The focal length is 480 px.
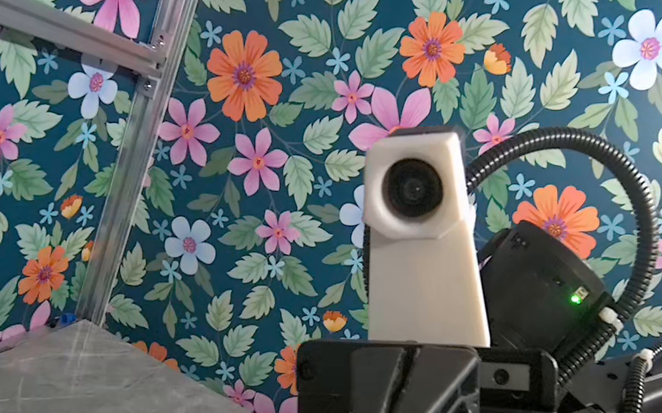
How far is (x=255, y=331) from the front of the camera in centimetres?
79.9

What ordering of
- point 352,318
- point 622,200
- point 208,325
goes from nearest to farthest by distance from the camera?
point 622,200
point 352,318
point 208,325

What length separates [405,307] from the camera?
0.639 ft

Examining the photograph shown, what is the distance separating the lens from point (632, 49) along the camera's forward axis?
25.75 inches

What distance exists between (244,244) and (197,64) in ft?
0.87

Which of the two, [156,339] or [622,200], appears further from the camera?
[156,339]

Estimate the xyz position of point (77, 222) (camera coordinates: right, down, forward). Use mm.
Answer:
(-381, 31, 761)

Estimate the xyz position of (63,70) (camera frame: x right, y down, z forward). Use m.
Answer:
(-0.327, -0.148, 0.655)

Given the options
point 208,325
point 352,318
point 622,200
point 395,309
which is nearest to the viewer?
point 395,309

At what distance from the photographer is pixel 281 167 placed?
774 mm

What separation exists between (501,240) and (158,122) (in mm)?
675

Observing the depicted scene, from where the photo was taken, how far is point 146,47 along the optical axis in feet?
2.45

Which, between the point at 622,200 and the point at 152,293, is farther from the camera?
the point at 152,293

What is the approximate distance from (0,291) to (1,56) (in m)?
0.28

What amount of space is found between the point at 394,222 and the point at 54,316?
30.69 inches

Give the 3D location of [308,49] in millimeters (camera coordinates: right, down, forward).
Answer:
(-30, -206, 756)

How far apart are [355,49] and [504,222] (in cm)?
31.9

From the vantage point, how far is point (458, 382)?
148 millimetres

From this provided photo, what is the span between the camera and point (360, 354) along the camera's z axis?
17.0cm

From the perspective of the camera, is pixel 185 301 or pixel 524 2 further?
pixel 185 301

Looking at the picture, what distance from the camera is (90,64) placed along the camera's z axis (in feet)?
2.27

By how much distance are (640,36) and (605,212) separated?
21.4 centimetres

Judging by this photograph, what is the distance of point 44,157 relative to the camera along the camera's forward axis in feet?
2.19
